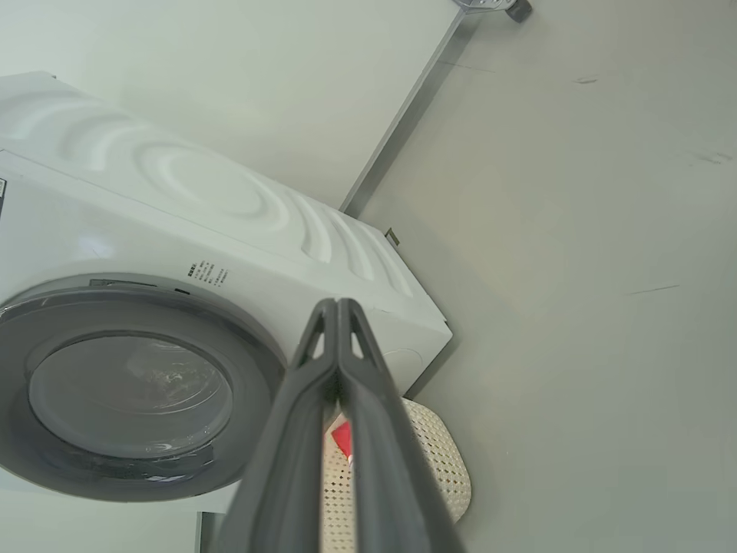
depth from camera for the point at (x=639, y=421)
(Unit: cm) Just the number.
44.5

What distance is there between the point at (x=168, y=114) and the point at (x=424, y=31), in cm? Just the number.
69.7

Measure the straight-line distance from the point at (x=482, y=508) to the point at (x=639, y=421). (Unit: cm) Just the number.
24.4

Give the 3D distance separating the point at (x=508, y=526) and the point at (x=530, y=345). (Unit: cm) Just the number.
25.8

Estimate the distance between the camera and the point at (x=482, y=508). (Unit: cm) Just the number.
54.4

